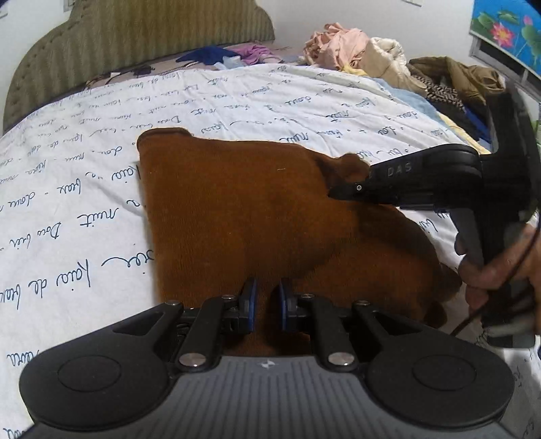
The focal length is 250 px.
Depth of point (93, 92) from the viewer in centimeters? 44.0
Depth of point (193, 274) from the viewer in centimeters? 13.5
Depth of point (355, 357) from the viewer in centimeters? 5.6
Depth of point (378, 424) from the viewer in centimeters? 3.7
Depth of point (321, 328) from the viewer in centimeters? 7.4
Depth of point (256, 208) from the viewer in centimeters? 16.6
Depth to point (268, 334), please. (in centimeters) 12.4
